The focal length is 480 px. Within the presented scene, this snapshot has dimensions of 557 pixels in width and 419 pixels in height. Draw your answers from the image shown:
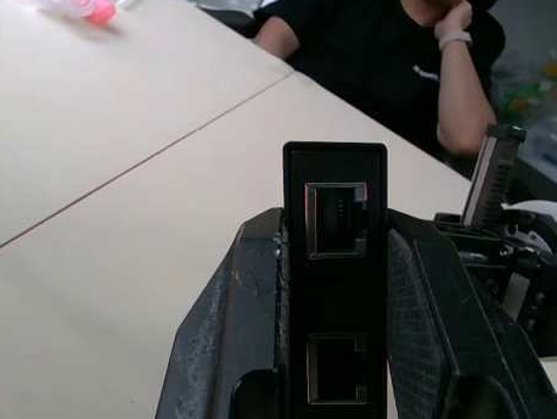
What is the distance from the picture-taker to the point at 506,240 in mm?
154

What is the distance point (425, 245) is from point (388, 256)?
13mm

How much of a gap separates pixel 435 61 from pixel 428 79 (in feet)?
0.13

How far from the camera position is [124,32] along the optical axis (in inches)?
18.55

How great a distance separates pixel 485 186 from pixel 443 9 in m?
0.87

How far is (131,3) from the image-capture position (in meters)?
0.54

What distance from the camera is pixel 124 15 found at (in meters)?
0.50

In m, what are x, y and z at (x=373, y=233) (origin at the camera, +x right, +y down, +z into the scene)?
(0.018, 0.004, 0.089)

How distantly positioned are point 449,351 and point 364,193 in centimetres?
3.7

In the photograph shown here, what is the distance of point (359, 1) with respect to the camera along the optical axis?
2.986 feet

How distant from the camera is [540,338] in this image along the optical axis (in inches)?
5.71

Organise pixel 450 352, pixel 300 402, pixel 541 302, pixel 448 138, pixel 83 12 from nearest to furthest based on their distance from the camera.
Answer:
pixel 450 352 → pixel 300 402 → pixel 541 302 → pixel 83 12 → pixel 448 138

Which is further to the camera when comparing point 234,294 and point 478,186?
point 478,186

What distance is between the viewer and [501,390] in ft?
0.19

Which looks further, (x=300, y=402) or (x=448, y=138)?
(x=448, y=138)

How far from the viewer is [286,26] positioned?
0.87 metres

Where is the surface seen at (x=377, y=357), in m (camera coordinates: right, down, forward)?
(0.018, 0.027, 0.088)

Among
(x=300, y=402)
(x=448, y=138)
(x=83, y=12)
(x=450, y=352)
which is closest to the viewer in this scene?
(x=450, y=352)

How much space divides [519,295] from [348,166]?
0.09 meters

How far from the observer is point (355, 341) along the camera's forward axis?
0.09m

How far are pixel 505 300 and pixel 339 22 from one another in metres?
0.86

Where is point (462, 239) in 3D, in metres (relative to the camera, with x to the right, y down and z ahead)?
(0.059, 0.010, 0.153)

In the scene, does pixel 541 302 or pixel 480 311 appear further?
pixel 541 302
